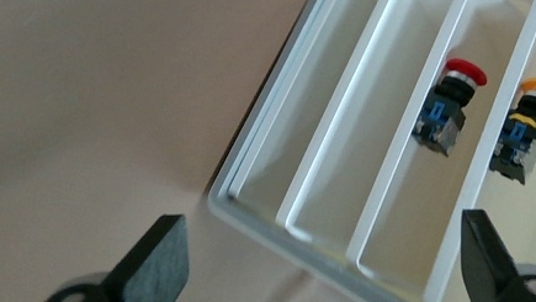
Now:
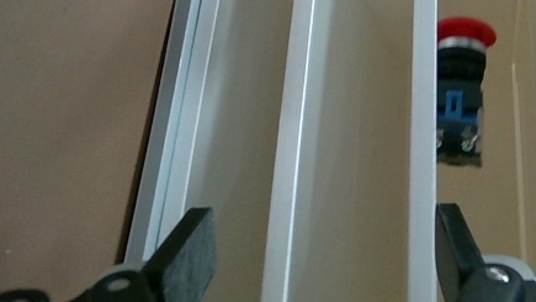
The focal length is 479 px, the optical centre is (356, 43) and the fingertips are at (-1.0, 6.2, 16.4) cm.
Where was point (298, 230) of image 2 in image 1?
[323, 164]
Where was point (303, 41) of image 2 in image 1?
[363, 48]
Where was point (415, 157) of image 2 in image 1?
[398, 132]
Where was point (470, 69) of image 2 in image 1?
[457, 94]
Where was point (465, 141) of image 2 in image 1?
[434, 133]
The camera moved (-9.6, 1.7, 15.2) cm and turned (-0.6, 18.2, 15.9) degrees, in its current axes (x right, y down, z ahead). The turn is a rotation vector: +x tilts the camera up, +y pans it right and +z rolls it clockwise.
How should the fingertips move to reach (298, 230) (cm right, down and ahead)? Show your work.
Match in image 1: (323, 164)
Lens distortion: small
Without the rotation = (323, 164) rotated by (0.6, -18.2, -15.9) degrees = (201, 193)
Shift in x = 201 - 298 = -97 px
Pixels from centre = 201 - 356 = -155 px
Depth = (focal length × move right - pixels from centre × move ahead) / shift = (479 × (-9.6) - (-155) × 15.2) / (-97) = (-4598.4 - (-2356)) / (-97) = -2242.4 / (-97) = 23.1 cm
Right of the camera = (x - centre x) × depth / focal length = (298 - 356) × 23.1 / 479 = -2.8 cm
Down from the camera = (y - centre y) × depth / focal length = (230 - 43) × 23.1 / 479 = 9.0 cm
Offset = (right, down, depth) - fingertips = (-2.8, 9.0, 23.1) - (-1.0, 6.2, 16.4) = (-1.8, 2.8, 6.7) cm
Between the fingers? no
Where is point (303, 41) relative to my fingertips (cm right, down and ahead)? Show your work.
Match in image 1: (363, 48)
Lens distortion: small
Without the rotation = (363, 48) rotated by (0.6, -18.2, -15.9) degrees = (209, 63)
Shift in x = 209 - 303 = -94 px
Pixels from centre = 209 - 356 = -147 px
Depth = (focal length × move right - pixels from centre × move ahead) / shift = (479 × (-9.6) - (-147) × 15.2) / (-94) = (-4598.4 - (-2234.4)) / (-94) = -2364 / (-94) = 25.1 cm
Right of the camera = (x - centre x) × depth / focal length = (303 - 356) × 25.1 / 479 = -2.8 cm
Down from the camera = (y - centre y) × depth / focal length = (41 - 43) × 25.1 / 479 = -0.1 cm
Offset = (right, down, depth) - fingertips = (-2.8, -0.1, 25.1) - (-1.0, 6.2, 16.4) = (-1.8, -6.3, 8.7) cm
Between the fingers? no
